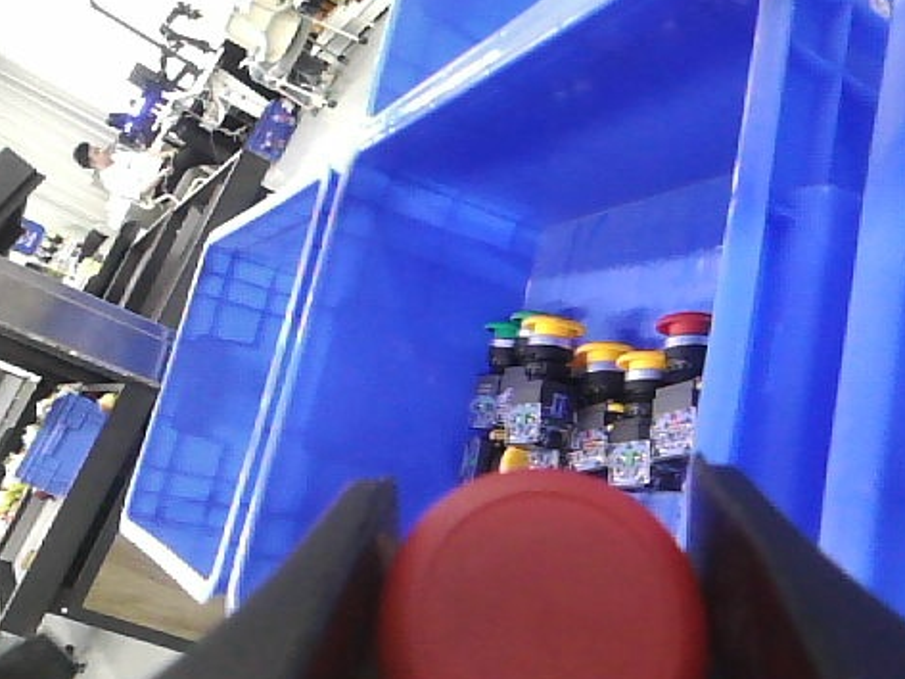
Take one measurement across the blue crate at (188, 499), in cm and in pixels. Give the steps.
True size ~ 31.8 cm
Opposite edges: (167, 569), (279, 198)
Size in the image = sqrt((279 - 167)**2 + (569 - 198)**2) = 388 px
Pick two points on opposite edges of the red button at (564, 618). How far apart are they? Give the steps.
True size ~ 3.5 cm
Opposite edges: (382, 618), (704, 618)
Size in the image = 704 - 382 = 322 px
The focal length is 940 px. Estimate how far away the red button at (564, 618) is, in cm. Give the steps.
Distance = focal length * true size / size in the image = 940 * 3.5 / 322 = 10.2 cm
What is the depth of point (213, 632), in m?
0.081
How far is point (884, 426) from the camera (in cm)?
21.9
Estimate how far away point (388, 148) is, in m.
0.628
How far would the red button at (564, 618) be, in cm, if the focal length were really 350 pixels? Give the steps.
Distance = focal length * true size / size in the image = 350 * 3.5 / 322 = 3.8 cm
